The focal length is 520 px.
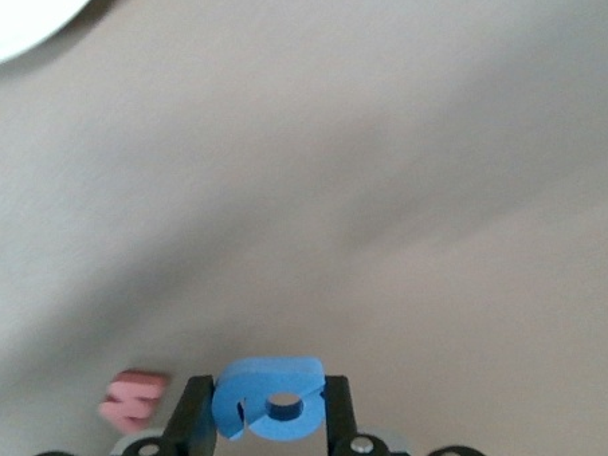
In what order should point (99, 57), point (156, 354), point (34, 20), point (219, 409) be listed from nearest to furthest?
1. point (219, 409)
2. point (34, 20)
3. point (99, 57)
4. point (156, 354)

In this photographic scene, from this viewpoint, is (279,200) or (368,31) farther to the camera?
(279,200)

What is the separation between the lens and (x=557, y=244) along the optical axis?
24.2cm

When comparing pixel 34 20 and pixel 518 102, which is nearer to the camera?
pixel 34 20

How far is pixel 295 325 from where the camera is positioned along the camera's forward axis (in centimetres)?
25.8

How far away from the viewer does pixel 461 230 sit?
240mm

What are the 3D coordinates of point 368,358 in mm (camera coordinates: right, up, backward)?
(32, -66, -264)

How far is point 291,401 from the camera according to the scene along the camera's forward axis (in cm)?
16.2

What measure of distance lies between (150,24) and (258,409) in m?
0.159

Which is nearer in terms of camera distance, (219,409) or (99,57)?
(219,409)

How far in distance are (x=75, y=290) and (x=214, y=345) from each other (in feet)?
0.238

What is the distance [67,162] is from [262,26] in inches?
4.19

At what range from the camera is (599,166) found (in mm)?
229

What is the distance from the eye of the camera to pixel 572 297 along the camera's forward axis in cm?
25.1

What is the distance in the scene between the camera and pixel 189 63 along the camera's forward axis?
21.7 cm

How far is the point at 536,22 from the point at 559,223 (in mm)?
90

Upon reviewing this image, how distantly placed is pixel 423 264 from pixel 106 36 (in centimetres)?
17.3

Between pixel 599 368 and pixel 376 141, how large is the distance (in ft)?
0.540

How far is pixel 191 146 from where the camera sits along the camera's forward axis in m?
0.229

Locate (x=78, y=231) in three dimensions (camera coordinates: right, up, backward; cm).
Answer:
(-10.6, -0.2, -24.3)

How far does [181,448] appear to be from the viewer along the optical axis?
0.123m

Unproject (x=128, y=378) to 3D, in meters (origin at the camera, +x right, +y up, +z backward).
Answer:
(-0.090, -0.077, -0.266)

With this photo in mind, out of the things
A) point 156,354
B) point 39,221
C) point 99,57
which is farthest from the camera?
point 156,354
